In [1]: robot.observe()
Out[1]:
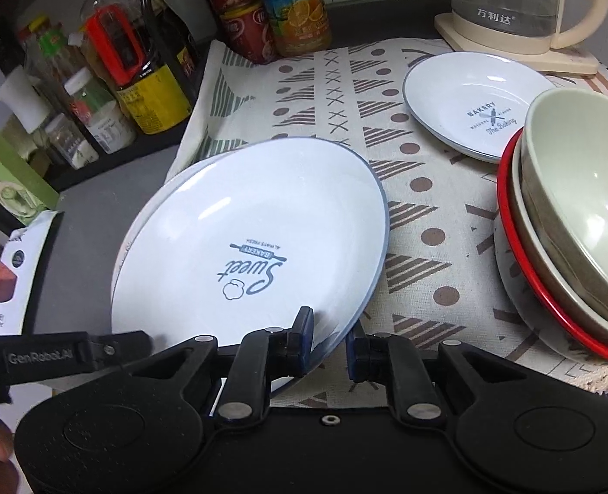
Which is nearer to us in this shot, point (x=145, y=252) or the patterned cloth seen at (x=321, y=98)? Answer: point (x=145, y=252)
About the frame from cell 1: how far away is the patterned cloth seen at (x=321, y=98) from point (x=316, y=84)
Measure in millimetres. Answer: 34
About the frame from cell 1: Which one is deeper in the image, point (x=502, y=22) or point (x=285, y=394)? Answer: point (x=502, y=22)
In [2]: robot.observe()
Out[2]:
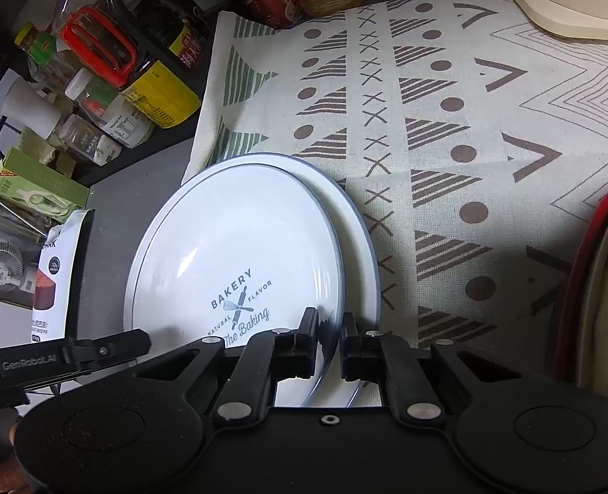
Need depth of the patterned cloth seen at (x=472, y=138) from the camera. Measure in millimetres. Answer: 190
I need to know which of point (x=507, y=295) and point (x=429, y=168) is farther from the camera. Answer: point (x=429, y=168)
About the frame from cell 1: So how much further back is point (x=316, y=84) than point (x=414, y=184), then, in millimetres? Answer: 104
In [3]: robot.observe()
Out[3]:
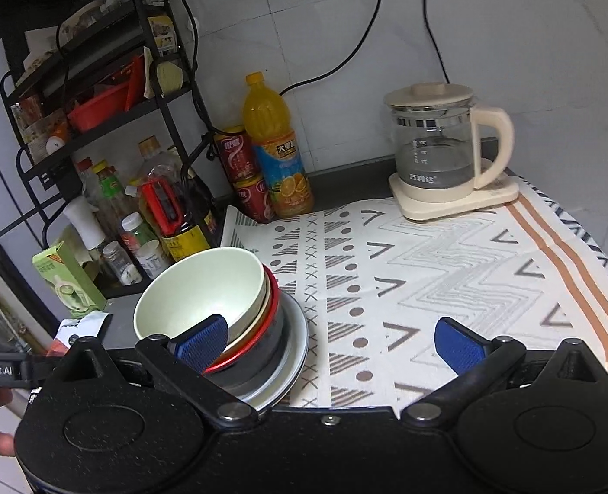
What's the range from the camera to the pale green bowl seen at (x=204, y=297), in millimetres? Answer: 379
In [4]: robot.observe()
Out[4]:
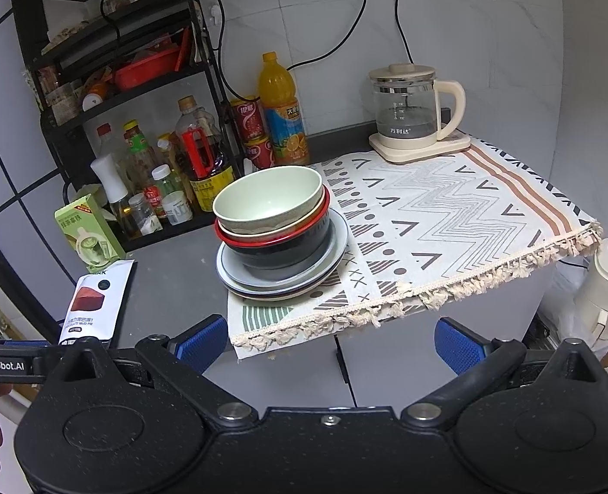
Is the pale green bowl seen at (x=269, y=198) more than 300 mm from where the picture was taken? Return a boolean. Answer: True
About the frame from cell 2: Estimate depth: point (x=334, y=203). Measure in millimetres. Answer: 156
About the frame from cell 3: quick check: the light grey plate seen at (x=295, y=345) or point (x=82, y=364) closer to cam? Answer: point (x=82, y=364)
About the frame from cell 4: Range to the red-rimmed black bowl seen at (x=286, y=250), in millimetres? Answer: 403
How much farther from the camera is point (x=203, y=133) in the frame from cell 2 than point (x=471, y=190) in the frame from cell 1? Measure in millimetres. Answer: 47
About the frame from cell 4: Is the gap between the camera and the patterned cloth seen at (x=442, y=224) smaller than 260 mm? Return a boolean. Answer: False
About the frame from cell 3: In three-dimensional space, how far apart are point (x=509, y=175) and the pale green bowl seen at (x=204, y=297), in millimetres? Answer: 595
